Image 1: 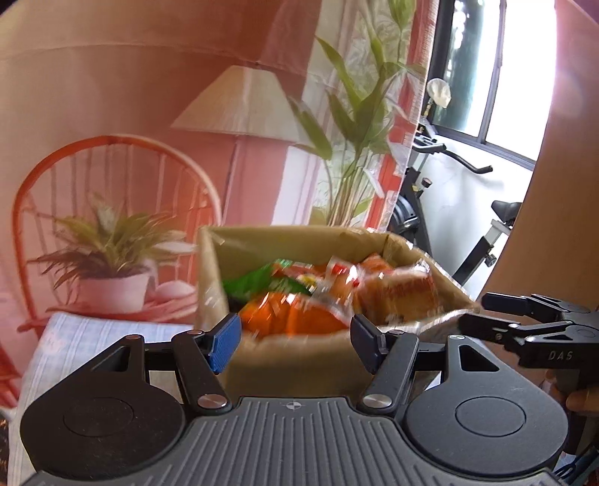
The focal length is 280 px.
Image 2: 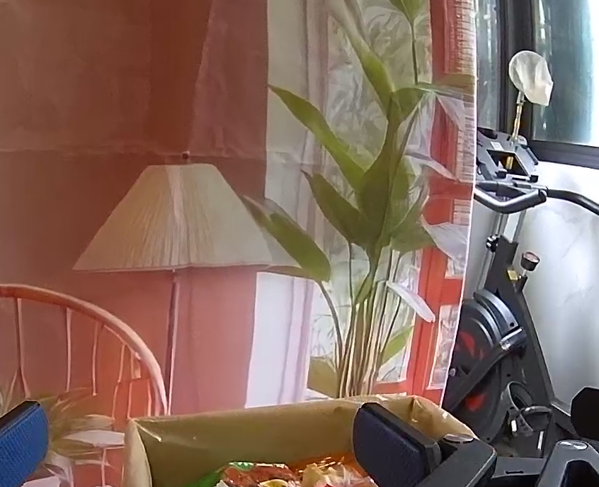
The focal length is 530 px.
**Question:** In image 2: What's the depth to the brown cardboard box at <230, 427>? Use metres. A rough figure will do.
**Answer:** about 0.45 m

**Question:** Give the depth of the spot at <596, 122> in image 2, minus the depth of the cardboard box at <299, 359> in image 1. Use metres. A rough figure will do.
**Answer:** 1.37 m

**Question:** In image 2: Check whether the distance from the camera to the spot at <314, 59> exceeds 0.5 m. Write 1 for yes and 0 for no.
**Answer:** 1

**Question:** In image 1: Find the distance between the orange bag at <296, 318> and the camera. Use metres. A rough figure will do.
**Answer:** about 0.23 m

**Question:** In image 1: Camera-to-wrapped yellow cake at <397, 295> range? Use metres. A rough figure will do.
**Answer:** about 0.29 m

